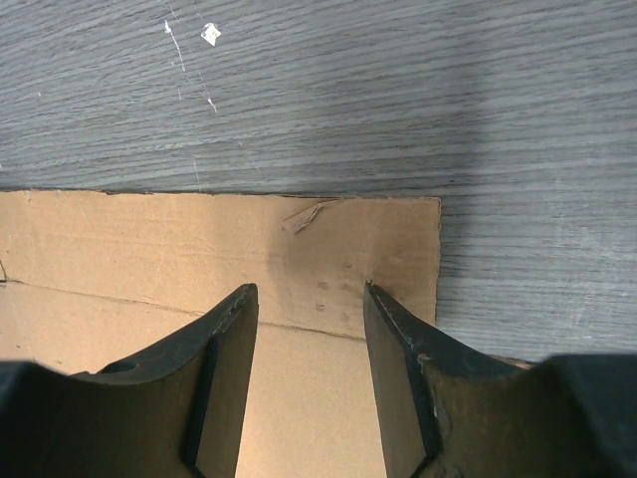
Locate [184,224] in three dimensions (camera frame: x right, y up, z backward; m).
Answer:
(-0.057, 0.008, -0.174)

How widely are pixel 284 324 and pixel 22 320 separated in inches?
7.59

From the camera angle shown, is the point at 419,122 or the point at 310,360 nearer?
the point at 419,122

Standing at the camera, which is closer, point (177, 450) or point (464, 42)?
point (177, 450)

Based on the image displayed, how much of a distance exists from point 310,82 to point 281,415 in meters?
0.152

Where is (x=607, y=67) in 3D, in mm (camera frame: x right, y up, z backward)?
(79, 47, -104)

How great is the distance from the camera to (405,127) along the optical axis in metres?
0.127

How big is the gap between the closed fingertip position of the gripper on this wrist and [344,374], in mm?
46

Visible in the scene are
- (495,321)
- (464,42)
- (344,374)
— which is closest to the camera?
(464,42)

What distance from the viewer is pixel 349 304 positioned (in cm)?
15.6

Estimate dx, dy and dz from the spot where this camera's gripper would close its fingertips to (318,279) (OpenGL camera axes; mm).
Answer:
(5, 3, -8)

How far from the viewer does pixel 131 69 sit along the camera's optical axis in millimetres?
158

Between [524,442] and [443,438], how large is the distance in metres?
0.022

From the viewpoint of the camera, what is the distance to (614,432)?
30 mm

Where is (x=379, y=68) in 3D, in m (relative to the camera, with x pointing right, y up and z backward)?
(0.021, 0.056, -0.124)

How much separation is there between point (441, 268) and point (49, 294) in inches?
8.77

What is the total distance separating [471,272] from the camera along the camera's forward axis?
0.443ft

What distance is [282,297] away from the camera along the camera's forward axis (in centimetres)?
16.7

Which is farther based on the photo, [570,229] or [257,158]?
[257,158]

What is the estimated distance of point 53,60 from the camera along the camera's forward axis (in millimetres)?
171

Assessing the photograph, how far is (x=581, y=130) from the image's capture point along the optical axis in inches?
4.34

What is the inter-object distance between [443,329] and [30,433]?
0.438ft

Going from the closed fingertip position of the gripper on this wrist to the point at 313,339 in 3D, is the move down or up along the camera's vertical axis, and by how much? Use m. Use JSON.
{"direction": "down", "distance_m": 0.023}

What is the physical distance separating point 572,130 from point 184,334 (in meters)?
0.120

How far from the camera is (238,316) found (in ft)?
0.364

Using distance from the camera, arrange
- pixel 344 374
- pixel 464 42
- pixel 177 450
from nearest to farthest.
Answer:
pixel 177 450 → pixel 464 42 → pixel 344 374

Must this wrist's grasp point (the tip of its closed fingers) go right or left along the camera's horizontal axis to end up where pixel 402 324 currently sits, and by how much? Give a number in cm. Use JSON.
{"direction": "right", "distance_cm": 2.5}
